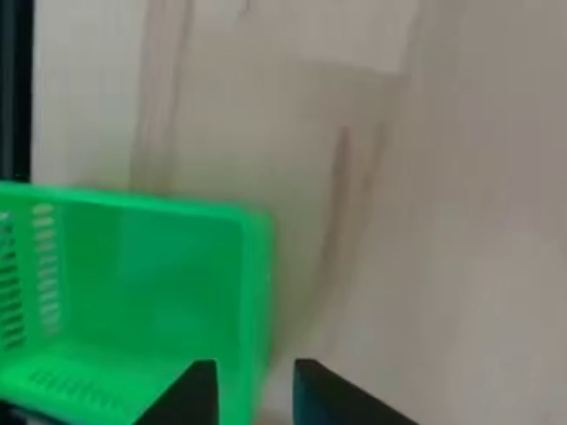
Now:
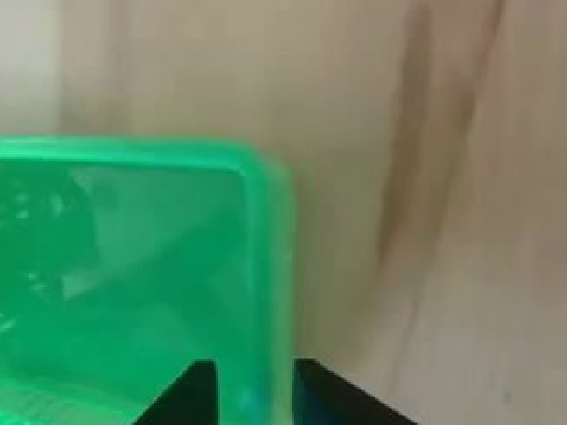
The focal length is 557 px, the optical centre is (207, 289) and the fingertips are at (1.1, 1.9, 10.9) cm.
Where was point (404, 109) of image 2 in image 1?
[336, 182]
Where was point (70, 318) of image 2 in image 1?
[120, 302]
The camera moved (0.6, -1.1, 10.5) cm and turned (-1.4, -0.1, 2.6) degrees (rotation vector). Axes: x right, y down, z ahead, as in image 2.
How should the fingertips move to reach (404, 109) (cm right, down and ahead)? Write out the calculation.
In image 1: (336, 182)
Lens distortion: small
Corrected for the turn = (336, 182) rotated by (1.4, 0.1, -2.6) degrees = (332, 162)
Disparity in x = 332 - 404 = -72 px
Pixels from centre = 332 - 207 = 125 px
Depth = (focal length * move right - pixels from centre * move ahead) / disparity = (557 * 0.6 - 125 * 10.5) / (-72) = (334.2 - 1312.5) / (-72) = -978.3 / (-72) = 13.6 cm
Right of the camera = (x - centre x) * depth / focal length = (404 - 207) * 13.6 / 557 = 4.8 cm
Down from the camera = (y - centre y) * depth / focal length = (109 - 289) * 13.6 / 557 = -4.4 cm
Offset = (right, down, depth) - fingertips = (4.8, -4.4, 13.6) - (1.1, 1.9, 10.9) = (3.7, -6.3, 2.7) cm
Between the fingers? no
